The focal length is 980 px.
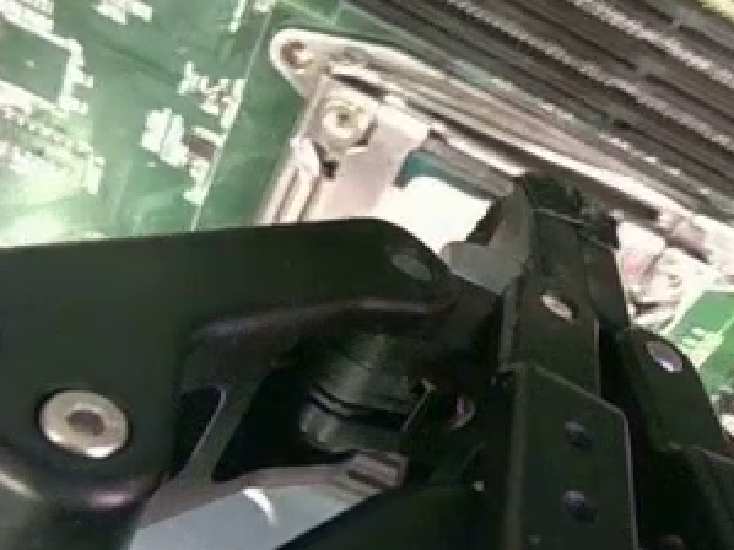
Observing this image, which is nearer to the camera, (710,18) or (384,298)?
(384,298)

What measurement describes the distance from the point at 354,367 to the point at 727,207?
101 mm

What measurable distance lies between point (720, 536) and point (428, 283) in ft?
0.14

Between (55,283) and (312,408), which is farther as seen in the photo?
(312,408)

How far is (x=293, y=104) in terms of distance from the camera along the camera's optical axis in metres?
0.19

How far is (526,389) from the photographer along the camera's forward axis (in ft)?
0.30

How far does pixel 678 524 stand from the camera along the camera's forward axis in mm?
94

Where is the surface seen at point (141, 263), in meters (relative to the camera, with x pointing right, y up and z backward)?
(-0.020, 0.001, -0.091)

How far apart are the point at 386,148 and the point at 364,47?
0.060 ft

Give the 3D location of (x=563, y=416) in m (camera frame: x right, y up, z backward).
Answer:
(0.019, -0.013, -0.091)

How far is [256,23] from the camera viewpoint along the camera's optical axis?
0.18m

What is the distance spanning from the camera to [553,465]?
0.08 m

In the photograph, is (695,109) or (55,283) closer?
(55,283)

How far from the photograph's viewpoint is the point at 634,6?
0.15 m

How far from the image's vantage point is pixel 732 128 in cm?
16.3

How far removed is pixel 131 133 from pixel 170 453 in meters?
0.14

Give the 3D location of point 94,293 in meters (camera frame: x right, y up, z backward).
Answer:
(-0.023, -0.002, -0.085)

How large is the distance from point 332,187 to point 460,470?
4.01 inches

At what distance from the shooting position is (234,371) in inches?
3.67

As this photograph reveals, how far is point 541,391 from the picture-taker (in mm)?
93

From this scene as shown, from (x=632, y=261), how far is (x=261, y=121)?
7.6cm

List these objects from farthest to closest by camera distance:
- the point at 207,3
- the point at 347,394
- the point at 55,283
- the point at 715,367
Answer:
the point at 715,367 → the point at 207,3 → the point at 347,394 → the point at 55,283

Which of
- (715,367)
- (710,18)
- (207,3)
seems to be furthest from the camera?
(715,367)
